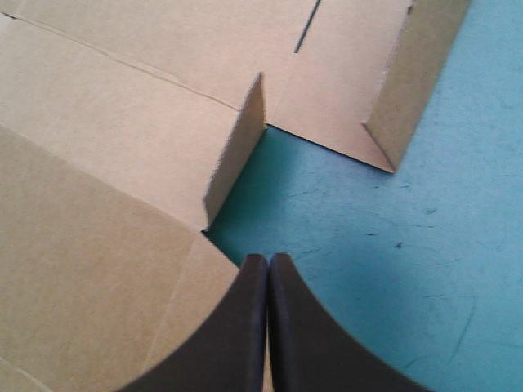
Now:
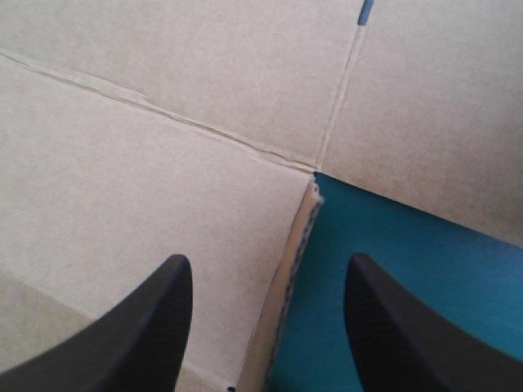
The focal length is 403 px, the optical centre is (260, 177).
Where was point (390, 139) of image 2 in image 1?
[305, 108]
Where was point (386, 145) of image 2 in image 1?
[303, 111]
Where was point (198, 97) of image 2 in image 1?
[208, 81]
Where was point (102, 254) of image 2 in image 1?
[128, 165]
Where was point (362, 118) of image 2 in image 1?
[292, 97]
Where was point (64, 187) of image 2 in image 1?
[114, 124]
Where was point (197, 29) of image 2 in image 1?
[214, 48]
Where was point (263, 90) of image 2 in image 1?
[244, 80]
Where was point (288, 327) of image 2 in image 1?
[237, 213]
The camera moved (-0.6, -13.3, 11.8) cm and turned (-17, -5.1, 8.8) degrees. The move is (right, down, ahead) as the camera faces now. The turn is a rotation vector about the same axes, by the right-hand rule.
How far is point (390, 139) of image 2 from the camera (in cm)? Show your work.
Same point in image 1: (305, 108)
Lens distortion: small
With the camera's turn undone = (305, 108) rotated by (17, 5.1, -8.8) degrees = (326, -38)
Parallax in y = -38 - 139 = -177 px
Pixels from centre = -38 - 177 = -215 px
Depth = (focal length * move down - pixels from centre * move ahead) / parallax = (403 * (-13.3) - (-215) * 11.8) / (-177) = (-5359.9 - (-2537)) / (-177) = -2822.9 / (-177) = 15.9 cm
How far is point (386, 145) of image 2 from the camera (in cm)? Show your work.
Same point in image 1: (303, 111)
Lens distortion: small
With the camera's turn undone = (303, 111) rotated by (17, 5.1, -8.8) degrees = (324, -33)
Parallax in y = -33 - 145 = -178 px
Pixels from centre = -33 - 177 = -210 px
Depth = (focal length * move down - pixels from centre * move ahead) / parallax = (403 * (-13.3) - (-210) * 11.8) / (-178) = (-5359.9 - (-2478)) / (-178) = -2881.9 / (-178) = 16.2 cm
